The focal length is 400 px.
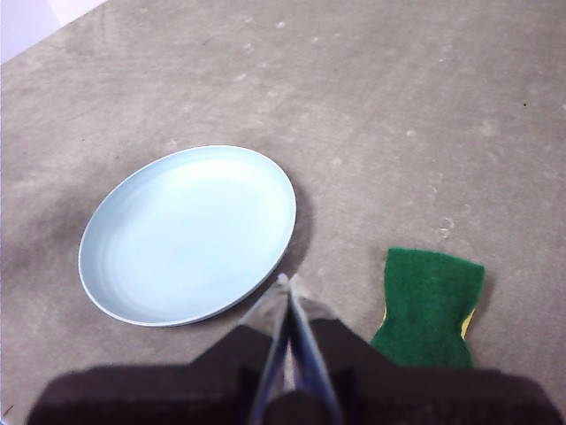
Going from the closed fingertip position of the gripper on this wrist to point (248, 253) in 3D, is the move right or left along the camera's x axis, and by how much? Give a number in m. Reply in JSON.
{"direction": "left", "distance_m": 0.037}

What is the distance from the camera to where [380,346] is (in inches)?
10.18

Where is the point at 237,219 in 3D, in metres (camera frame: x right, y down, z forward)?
(-0.050, 0.007, 0.379)

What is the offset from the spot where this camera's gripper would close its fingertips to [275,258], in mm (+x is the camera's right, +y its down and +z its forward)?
(-12, 14, 198)

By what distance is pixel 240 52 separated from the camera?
1.932 ft

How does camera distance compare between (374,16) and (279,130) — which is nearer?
(279,130)

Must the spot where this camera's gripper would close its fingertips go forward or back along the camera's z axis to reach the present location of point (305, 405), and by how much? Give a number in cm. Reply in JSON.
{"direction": "back", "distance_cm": 6.2}

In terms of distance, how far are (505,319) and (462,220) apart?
9.0 cm

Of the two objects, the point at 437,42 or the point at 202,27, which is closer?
the point at 437,42

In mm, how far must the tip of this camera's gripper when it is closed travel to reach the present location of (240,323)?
37

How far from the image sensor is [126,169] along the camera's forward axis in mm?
461

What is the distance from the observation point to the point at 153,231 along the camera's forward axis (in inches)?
15.25

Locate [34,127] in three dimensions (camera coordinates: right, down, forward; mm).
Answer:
(-351, -114, 549)

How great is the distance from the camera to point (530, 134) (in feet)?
1.287

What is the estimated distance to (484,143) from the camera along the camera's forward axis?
0.395m

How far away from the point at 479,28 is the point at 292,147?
1.014 feet

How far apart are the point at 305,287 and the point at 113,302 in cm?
15.8

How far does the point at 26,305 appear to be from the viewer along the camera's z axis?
14.19 inches

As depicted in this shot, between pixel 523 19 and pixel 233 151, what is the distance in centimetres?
42.5

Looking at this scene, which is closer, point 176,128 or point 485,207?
point 485,207

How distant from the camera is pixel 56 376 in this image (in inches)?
12.33

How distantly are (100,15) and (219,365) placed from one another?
87.6 cm

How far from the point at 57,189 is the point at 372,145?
1.170ft

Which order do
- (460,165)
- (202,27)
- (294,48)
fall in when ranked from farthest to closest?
1. (202,27)
2. (294,48)
3. (460,165)

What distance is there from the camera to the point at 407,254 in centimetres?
29.1

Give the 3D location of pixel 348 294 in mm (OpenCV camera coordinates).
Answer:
(47, 66, 318)

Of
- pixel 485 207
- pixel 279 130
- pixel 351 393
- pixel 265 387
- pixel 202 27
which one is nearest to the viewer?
pixel 351 393
